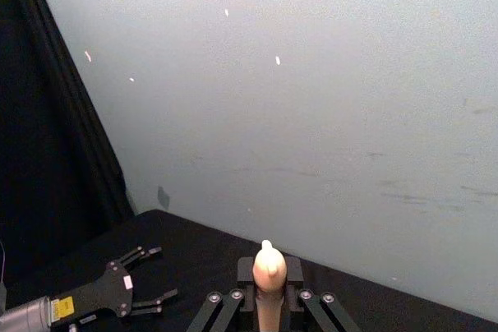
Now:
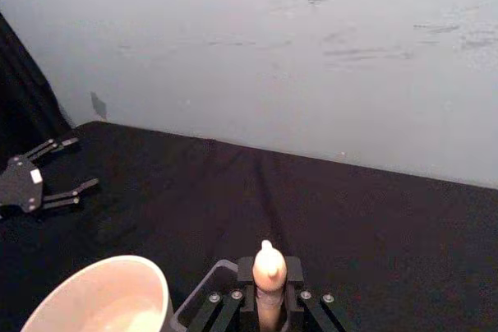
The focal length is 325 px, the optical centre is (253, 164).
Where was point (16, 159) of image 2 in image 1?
[112, 264]
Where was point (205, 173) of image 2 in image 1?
hidden
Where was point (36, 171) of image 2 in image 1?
[128, 277]
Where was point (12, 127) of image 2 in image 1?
[85, 209]
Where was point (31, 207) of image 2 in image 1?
[123, 312]
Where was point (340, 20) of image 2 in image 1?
[396, 171]
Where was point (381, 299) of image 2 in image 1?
out of view
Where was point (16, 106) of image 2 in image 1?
[93, 191]
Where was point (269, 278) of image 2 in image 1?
moved
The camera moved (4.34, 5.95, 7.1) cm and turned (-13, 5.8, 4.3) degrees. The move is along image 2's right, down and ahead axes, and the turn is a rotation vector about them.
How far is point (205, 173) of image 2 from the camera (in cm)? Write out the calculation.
In image 1: hidden, so can't triangulate
Depth by eye ≈ 52.1 cm
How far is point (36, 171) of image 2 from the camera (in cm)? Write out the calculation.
In image 1: (128, 277)
Lens distortion: small
With the camera's turn undone = (128, 277) rotated by (13, -5.8, -4.3) degrees = (103, 212)
Disparity in x = 103 - 36 = 67 px
Pixels from centre = 103 - 253 = -150 px
Depth = (focal length × move right - pixels from centre × move ahead) / disparity = (325 × 4.34 - (-150) × 7.1) / 67 = (1410.5 - (-1065)) / 67 = 2475.5 / 67 = 36.9 cm
